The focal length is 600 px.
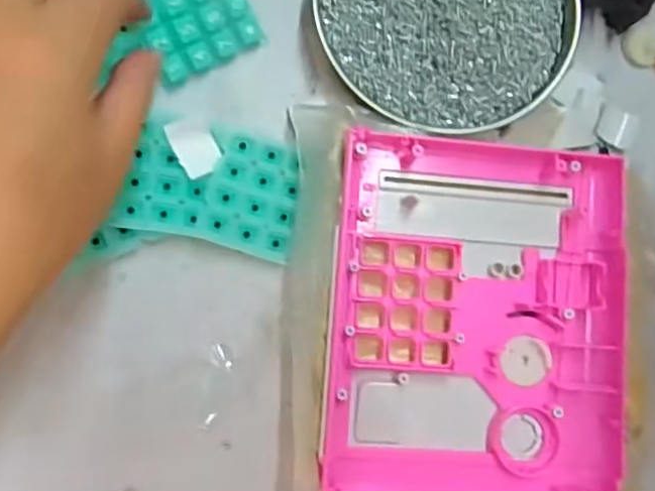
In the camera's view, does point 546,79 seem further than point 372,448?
Yes

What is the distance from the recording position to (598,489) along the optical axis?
27.5 cm

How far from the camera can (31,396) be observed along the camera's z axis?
0.295 m

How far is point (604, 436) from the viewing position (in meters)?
0.277

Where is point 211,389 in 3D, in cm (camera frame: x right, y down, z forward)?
(-5.8, 7.1, 30.3)

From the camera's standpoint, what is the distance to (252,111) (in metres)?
0.313

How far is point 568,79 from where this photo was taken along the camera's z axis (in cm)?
32.4

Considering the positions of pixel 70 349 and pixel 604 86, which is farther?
pixel 604 86

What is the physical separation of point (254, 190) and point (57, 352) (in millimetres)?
124

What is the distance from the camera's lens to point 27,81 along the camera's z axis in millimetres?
180

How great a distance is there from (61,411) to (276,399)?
10.3cm

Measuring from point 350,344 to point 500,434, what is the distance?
0.267ft

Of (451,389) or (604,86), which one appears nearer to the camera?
(451,389)

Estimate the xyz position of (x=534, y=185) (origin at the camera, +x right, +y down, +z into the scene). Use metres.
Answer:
(0.100, -0.030, 0.290)

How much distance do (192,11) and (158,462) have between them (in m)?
0.220

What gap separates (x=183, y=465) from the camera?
11.73 inches

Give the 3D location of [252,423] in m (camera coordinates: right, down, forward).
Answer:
(-0.037, 0.088, 0.302)

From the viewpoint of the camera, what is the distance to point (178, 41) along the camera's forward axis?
0.296 m

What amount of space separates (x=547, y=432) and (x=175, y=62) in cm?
25.2

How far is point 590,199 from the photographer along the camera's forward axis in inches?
11.35

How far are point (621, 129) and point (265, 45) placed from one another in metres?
0.196
